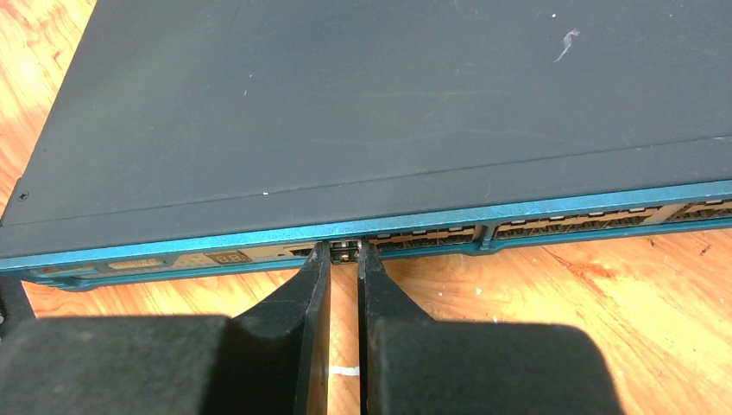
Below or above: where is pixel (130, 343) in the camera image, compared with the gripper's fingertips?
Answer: Below.
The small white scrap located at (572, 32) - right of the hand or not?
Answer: Yes
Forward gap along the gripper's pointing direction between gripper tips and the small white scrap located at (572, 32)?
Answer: 2.9 inches.
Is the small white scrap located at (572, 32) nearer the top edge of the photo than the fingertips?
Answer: Yes.
